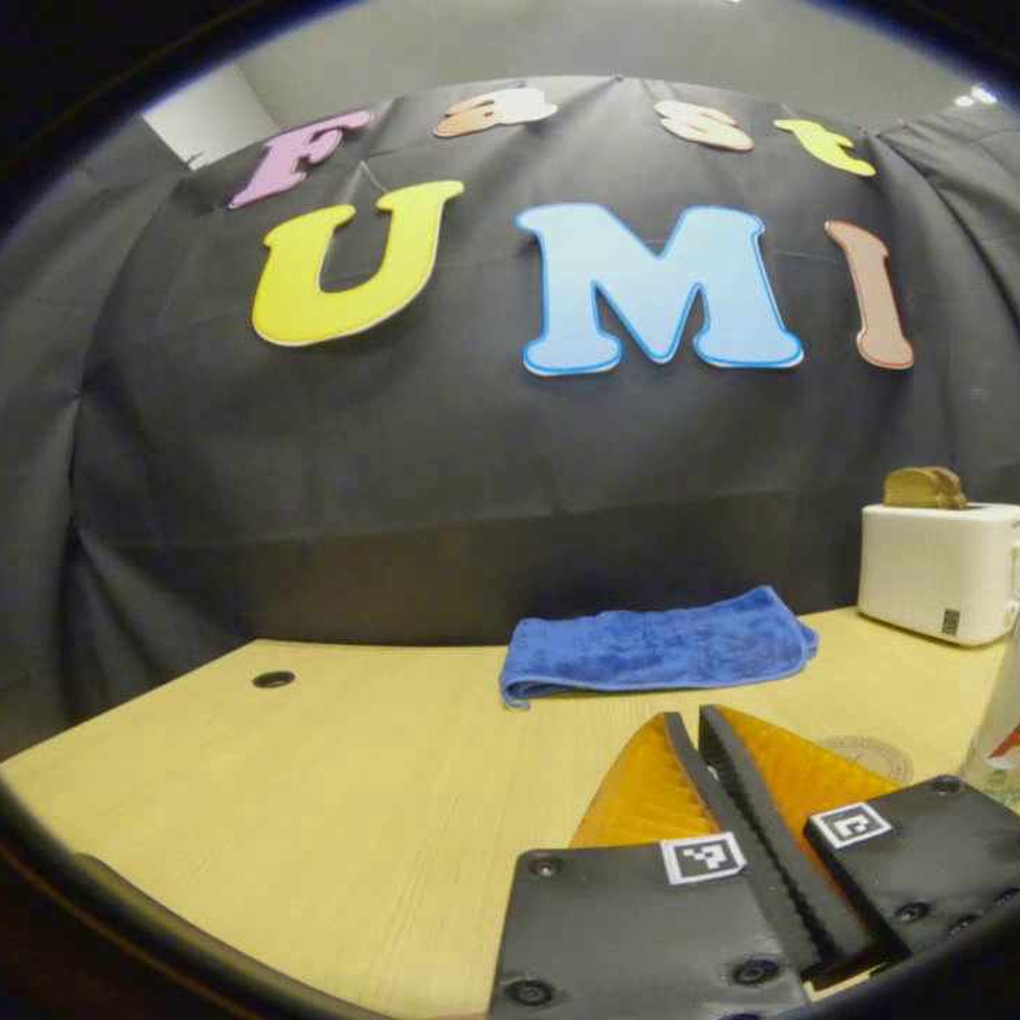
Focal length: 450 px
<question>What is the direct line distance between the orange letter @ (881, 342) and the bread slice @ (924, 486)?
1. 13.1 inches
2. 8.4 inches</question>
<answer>1. 13.1 inches</answer>
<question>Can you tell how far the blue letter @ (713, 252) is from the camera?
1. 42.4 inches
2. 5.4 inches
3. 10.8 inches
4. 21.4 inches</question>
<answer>4. 21.4 inches</answer>
